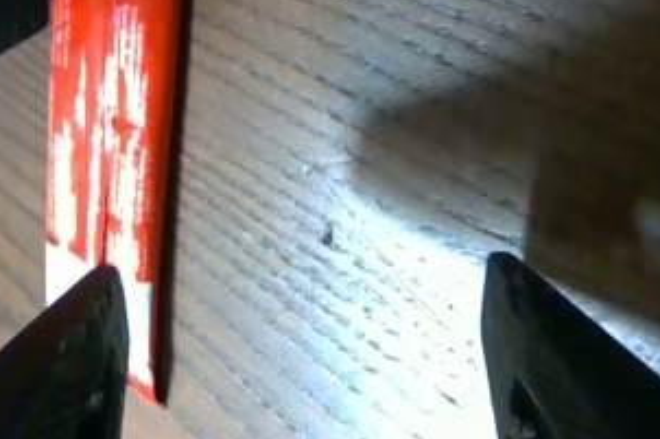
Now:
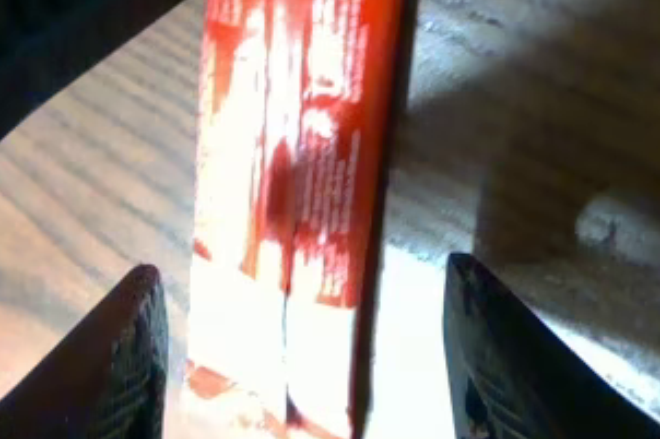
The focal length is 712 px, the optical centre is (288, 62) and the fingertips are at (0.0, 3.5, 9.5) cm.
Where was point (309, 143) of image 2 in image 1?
[113, 155]
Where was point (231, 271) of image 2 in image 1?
[66, 253]
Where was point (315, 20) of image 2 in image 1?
[114, 66]
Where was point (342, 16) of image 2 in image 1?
[130, 64]
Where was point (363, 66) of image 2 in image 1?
[146, 101]
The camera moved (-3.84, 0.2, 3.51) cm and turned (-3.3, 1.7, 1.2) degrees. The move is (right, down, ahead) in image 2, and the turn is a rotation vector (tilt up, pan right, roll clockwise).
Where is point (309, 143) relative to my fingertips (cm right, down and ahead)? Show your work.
In image 1: (113, 155)
Lens distortion: small
With the camera's turn undone = (113, 155) rotated by (3.3, -1.7, -1.2) degrees = (93, 118)
Parallax in x = 93 - 309 = -216 px
Pixels from centre = 93 - 288 = -195 px
Depth = (focal length * move right - pixels from centre * move ahead) / parallax = (712 * (-3.84) - (-195) * 3.51) / (-216) = (-2734.08 - (-684.45)) / (-216) = -2049.63 / (-216) = 9.5 cm
Right of the camera = (x - centre x) * depth / focal length = (309 - 288) * 9.5 / 712 = 0.3 cm
Down from the camera = (y - centre y) * depth / focal length = (143 - 62) * 9.5 / 712 = 1.1 cm
Offset = (right, down, depth) - fingertips = (0.3, 1.1, 9.5) - (0.0, 3.5, 9.5) = (0.3, -2.4, 0.0) cm
Between the fingers? no
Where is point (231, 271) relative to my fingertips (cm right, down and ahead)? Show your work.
In image 1: (66, 253)
Lens distortion: small
With the camera's turn undone = (66, 253) rotated by (3.3, -1.7, -1.2) degrees = (49, 216)
Parallax in x = 49 - 231 = -182 px
Pixels from centre = 49 - 288 = -239 px
Depth = (focal length * move right - pixels from centre * move ahead) / parallax = (712 * (-3.84) - (-239) * 3.51) / (-182) = (-2734.08 - (-838.89)) / (-182) = -1895.19 / (-182) = 10.4 cm
Right of the camera = (x - centre x) * depth / focal length = (231 - 288) * 10.4 / 712 = -0.8 cm
Down from the camera = (y - centre y) * depth / focal length = (271 - 62) * 10.4 / 712 = 3.1 cm
Offset = (right, down, depth) - fingertips = (-0.8, 3.1, 10.4) - (0.0, 3.5, 9.5) = (-0.8, -0.4, 0.9) cm
Between the fingers? maybe
